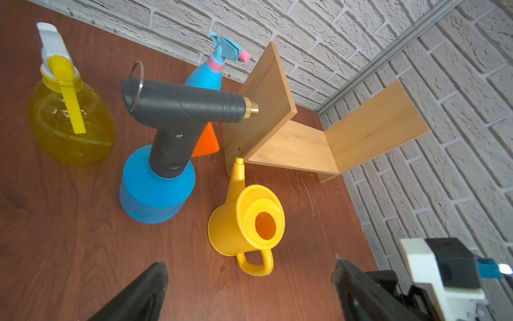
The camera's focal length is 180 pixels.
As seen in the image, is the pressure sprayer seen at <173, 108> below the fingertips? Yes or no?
no
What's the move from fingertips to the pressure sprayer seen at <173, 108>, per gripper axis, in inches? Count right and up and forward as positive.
[-2.3, +2.5, +3.0]
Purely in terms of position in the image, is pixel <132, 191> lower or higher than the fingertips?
higher
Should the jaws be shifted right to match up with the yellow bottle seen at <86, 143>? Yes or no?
no
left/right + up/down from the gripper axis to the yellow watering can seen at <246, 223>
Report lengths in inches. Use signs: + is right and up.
[-0.3, -4.2]
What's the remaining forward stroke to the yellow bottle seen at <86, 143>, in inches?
6.9
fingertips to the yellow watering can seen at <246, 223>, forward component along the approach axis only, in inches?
5.6
